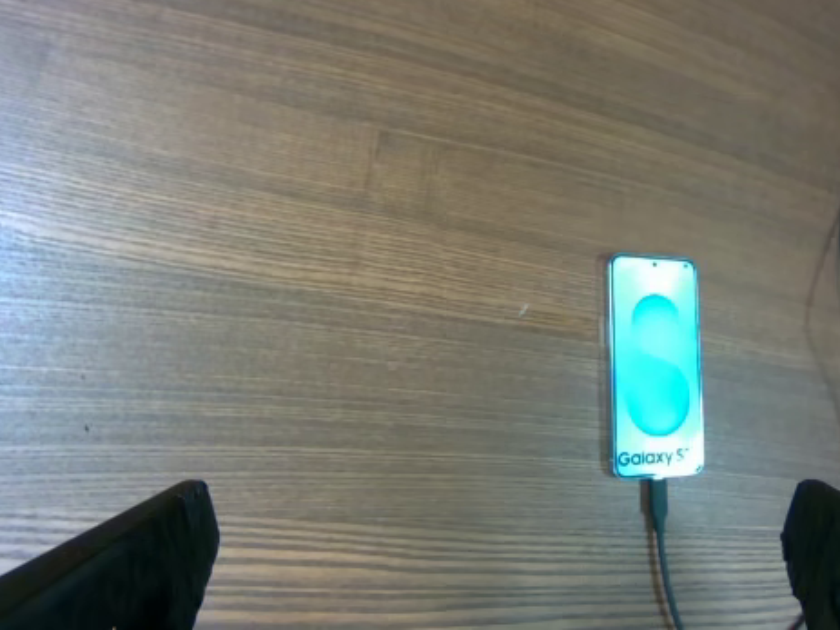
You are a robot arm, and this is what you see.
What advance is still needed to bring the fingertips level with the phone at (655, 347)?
The phone at (655, 347): 27.0 centimeters.
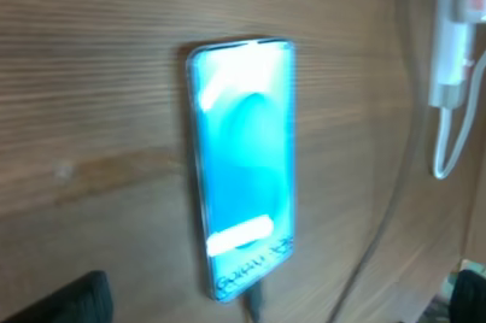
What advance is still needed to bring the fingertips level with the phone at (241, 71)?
The phone at (241, 71): 12.2 centimeters.
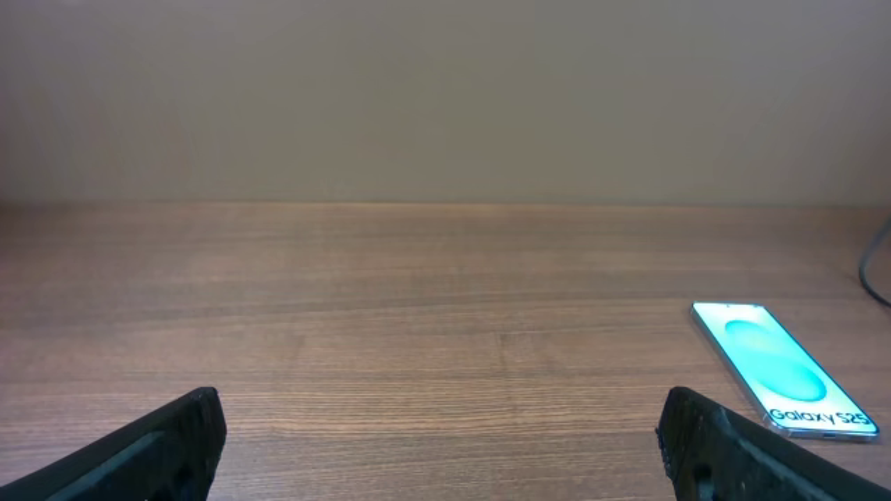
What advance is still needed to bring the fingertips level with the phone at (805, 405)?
The phone at (805, 405): 16.9 centimeters.
